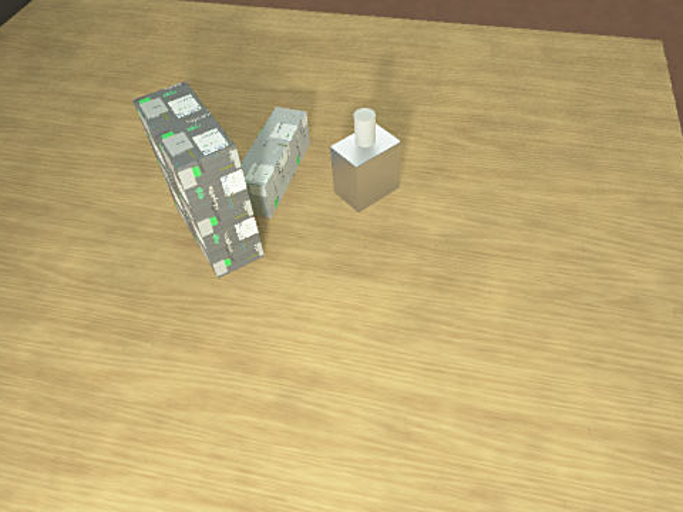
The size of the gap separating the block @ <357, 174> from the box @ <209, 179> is 4 inches.
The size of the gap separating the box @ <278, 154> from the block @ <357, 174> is 2 inches.
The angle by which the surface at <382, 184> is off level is 90°.
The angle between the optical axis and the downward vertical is 39°.
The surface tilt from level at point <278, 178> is 89°.
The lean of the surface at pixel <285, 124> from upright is 90°.
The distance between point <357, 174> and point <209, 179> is 6 inches.
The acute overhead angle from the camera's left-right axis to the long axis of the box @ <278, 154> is 73°.
